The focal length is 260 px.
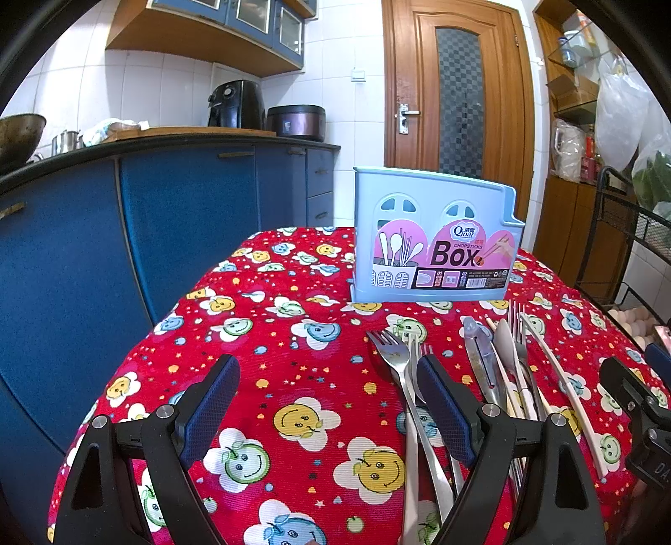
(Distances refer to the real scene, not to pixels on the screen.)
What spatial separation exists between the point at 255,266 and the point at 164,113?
39.37 inches

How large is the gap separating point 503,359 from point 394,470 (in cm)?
12.7

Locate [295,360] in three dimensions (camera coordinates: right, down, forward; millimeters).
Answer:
(-26, 55, 187)

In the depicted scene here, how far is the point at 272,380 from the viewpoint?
170 mm

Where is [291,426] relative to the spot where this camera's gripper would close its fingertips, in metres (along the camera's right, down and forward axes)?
(-0.022, 0.046, 0.004)

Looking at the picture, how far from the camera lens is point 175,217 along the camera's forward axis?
493 millimetres

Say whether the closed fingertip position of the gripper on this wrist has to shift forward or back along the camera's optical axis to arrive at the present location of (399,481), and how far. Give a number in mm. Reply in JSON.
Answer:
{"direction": "back", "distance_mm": 27}

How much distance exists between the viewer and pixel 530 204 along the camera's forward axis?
1.081 meters

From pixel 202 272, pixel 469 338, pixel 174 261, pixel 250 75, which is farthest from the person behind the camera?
pixel 250 75

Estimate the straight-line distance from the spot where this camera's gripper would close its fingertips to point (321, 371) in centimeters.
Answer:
5.4

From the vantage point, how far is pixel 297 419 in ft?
0.459

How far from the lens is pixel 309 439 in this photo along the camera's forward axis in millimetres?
126

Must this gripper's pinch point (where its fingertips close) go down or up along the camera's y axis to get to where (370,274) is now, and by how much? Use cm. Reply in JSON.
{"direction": "up", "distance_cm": 4.7}

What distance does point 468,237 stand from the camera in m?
0.216

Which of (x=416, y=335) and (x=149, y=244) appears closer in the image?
(x=416, y=335)

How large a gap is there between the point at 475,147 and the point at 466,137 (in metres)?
0.072

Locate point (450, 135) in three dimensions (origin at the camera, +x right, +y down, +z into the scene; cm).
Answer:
(63.6, -80.7, 109.6)

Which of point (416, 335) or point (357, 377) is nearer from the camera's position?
point (357, 377)

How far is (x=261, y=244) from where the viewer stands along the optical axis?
17.12 inches

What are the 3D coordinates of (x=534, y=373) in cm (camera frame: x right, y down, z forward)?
(17.0, 7.2, 15.7)

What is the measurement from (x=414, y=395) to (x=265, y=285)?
8.55 inches

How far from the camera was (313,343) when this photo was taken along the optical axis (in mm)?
198

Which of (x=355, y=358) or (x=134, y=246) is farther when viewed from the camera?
(x=134, y=246)

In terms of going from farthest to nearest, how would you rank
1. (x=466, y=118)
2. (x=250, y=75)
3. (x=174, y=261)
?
1. (x=250, y=75)
2. (x=466, y=118)
3. (x=174, y=261)

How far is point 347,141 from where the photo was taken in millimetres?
1310

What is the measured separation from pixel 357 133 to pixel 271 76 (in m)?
0.707

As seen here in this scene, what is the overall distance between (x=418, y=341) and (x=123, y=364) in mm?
257
